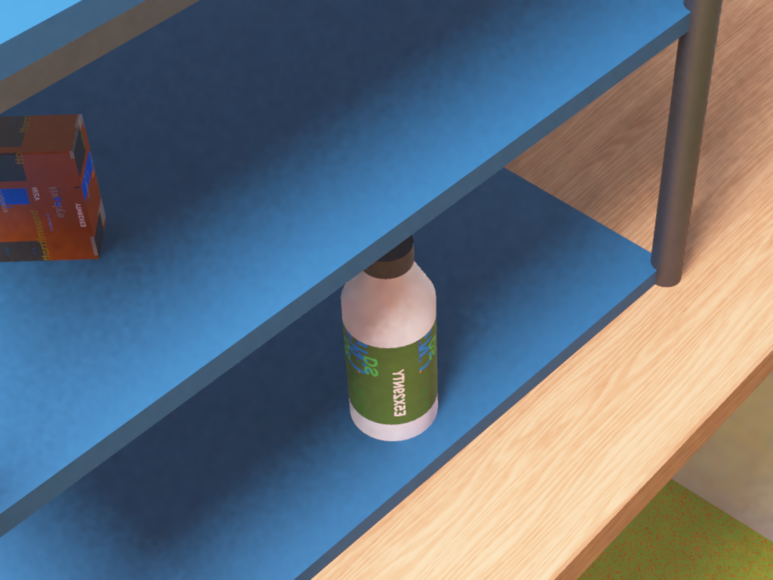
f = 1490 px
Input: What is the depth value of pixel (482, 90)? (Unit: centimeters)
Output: about 77.9 cm
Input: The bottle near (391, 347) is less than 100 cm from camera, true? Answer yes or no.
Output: yes
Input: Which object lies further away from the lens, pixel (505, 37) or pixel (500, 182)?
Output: pixel (500, 182)
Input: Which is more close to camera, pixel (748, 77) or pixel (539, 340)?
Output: pixel (539, 340)
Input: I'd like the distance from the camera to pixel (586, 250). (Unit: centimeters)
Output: about 98.0 cm
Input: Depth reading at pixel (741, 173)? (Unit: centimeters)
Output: about 104.7 cm
